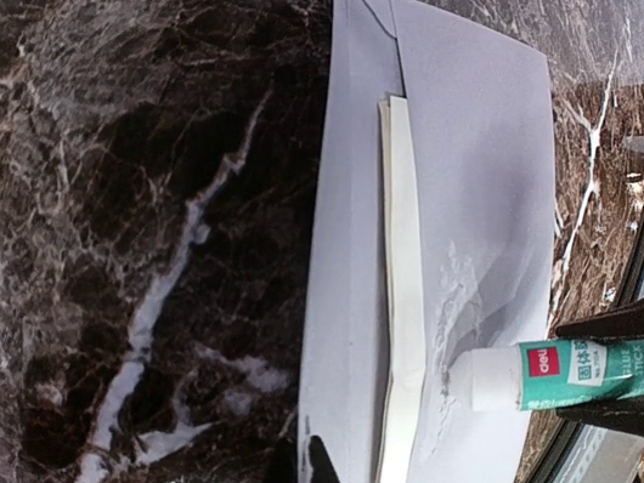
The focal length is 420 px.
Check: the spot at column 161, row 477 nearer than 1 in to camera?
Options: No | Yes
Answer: No
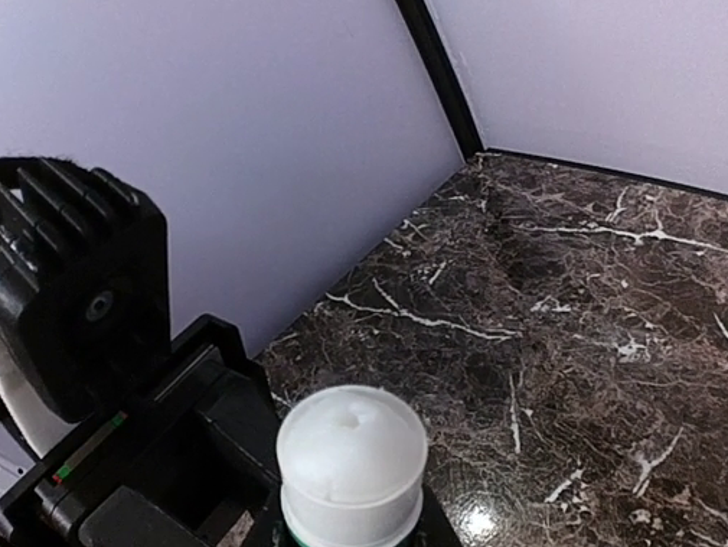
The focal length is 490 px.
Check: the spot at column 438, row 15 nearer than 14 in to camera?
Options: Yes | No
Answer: No
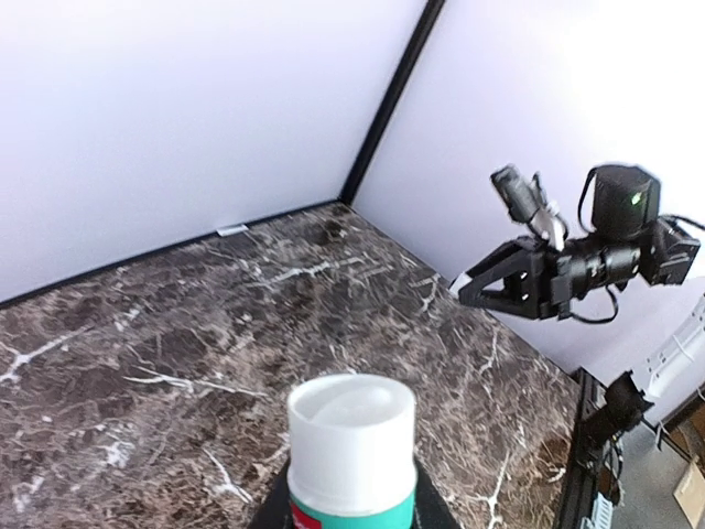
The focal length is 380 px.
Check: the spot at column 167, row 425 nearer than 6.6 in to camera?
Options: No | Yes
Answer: No
